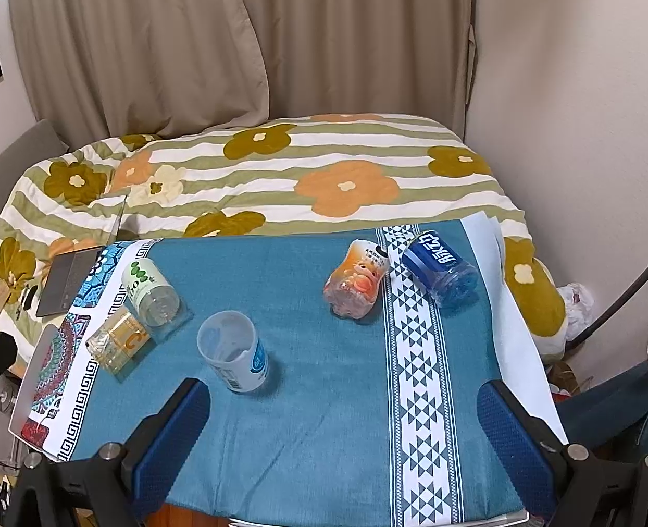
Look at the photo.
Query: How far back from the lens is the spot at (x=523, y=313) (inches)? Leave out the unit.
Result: 20.5
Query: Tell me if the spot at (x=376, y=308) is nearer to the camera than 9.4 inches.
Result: nope
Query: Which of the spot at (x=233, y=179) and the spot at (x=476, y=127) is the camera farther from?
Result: spot at (x=476, y=127)
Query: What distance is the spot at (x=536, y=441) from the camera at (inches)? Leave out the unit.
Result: 2.5
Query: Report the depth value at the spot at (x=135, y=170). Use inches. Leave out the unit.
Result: 45.0
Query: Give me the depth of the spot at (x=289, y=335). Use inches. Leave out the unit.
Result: 14.8
